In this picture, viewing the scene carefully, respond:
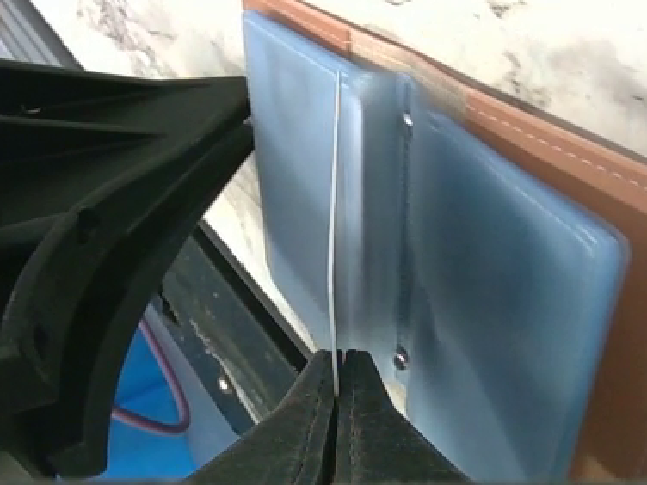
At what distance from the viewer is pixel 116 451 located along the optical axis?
0.53 metres

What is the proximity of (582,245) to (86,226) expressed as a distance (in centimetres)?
11.4

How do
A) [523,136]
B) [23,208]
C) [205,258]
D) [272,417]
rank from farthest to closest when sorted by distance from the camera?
[205,258] > [23,208] > [523,136] > [272,417]

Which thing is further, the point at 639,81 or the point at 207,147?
the point at 207,147

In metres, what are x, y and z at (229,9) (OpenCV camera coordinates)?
(-0.029, -0.074, 0.220)

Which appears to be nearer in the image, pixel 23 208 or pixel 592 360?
pixel 592 360

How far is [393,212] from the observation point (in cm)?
16.0

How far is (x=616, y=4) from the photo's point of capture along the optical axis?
0.10 m

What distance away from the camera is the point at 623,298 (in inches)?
4.48

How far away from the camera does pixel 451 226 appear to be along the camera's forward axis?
141 mm

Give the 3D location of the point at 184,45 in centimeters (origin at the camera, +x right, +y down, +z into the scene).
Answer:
(-5.2, -7.5, 26.6)

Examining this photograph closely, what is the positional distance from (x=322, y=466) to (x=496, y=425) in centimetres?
7.2

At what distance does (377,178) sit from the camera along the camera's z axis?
0.15m

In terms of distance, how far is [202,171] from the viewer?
198 millimetres

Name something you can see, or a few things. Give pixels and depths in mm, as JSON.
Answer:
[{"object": "thin pale sheet", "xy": [336, 203], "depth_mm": 165}]

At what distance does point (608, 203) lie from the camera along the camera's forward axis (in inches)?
4.40

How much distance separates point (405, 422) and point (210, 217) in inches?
8.87
